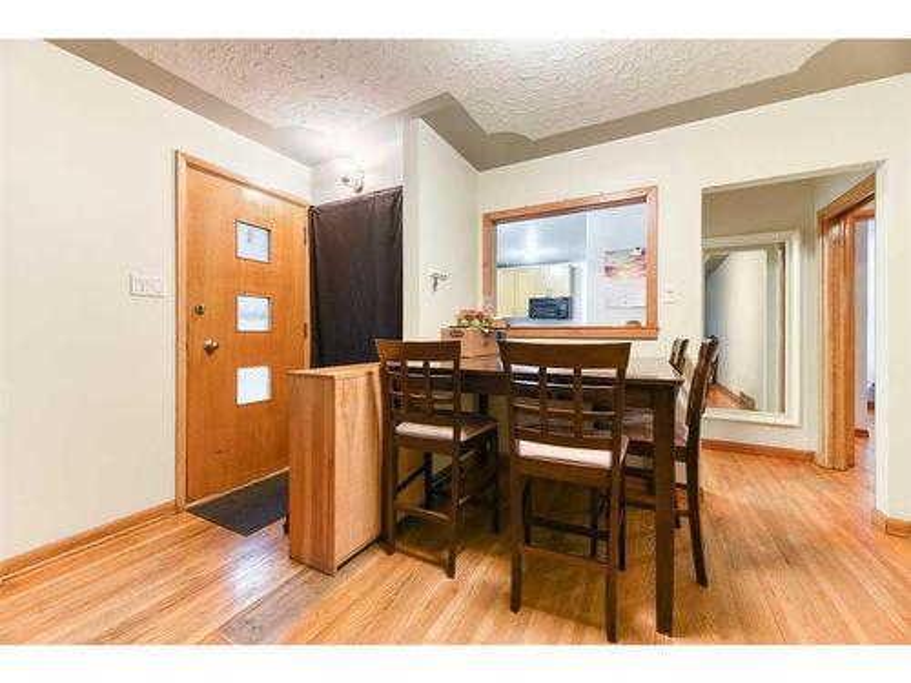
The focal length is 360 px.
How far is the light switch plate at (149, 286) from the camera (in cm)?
191.5
